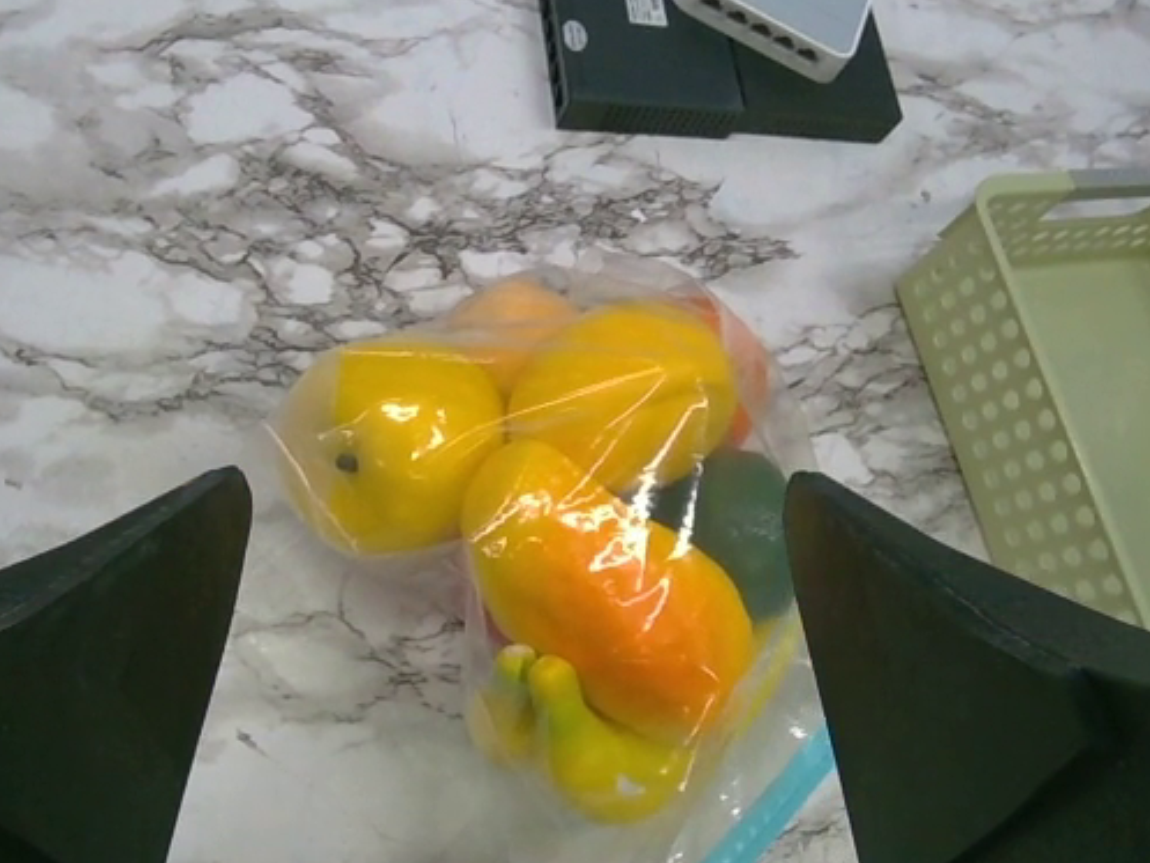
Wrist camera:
1. Is the food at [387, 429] less than 0.034 m wide? True or false?
False.
2. Toward the pale green slotted basket at [1095, 313]: must the dark green fruit at [725, 505] shift left or right in the frame?
right
3. Imagine the robot picked up the dark green fruit at [725, 505] and placed it at the pale green slotted basket at [1095, 313]. Would it have moved the object closer to the camera or farther from the camera?
farther
4. The food is the goal; which way does the pale green slotted basket at [1095, 313] move relative to the camera: farther or closer?
closer
